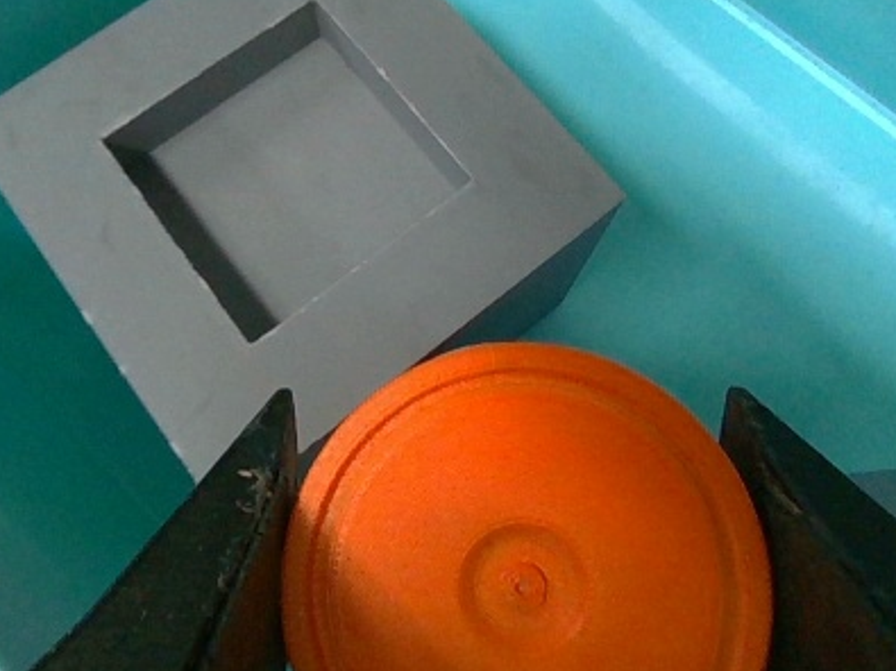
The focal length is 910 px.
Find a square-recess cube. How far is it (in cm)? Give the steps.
Location: (286, 182)
Edge pixels: (93, 323), (497, 59)
Size in pixels = √((497 - 93)² + (323 - 59)²) = 483 px
Real size ≈ 8.9 cm
Depth = focal length × real size / size in pixels = 910 × 8.9 / 483 = 16.8 cm
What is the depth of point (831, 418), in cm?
22.8
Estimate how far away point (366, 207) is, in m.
0.174
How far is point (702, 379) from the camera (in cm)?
23.2
